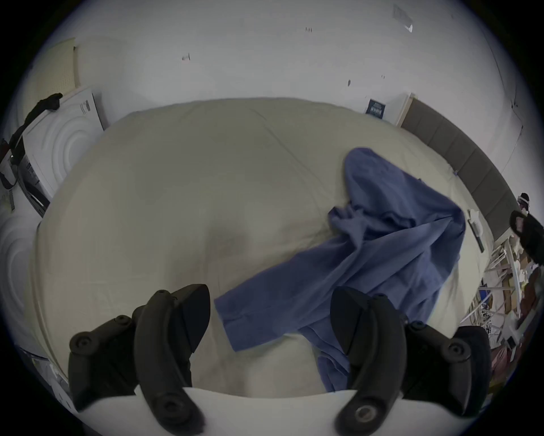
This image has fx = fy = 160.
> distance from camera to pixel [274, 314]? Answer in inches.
5.7 inches
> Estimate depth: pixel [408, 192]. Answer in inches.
11.0 inches
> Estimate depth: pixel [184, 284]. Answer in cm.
15.5 centimeters
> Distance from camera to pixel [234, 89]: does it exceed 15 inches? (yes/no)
yes
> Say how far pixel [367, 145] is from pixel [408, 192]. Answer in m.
0.242 meters
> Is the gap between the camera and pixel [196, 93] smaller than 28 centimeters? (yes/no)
no
